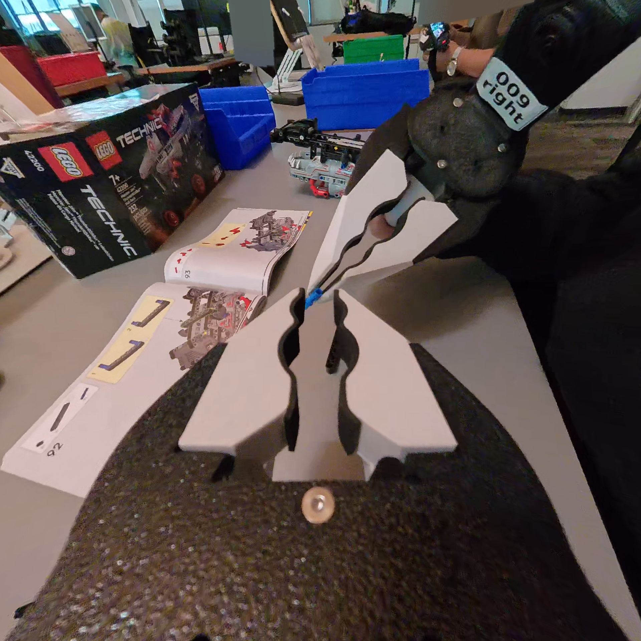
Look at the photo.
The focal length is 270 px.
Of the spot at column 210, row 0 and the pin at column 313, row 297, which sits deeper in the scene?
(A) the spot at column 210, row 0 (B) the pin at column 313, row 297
A
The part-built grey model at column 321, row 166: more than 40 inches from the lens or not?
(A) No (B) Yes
A
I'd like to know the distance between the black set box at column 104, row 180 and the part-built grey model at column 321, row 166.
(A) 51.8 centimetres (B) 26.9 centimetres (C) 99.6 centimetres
B
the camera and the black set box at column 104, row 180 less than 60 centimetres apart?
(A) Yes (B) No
A
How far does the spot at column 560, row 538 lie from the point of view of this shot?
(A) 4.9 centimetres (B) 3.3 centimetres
A
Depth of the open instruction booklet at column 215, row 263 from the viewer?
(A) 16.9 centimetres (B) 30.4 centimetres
B
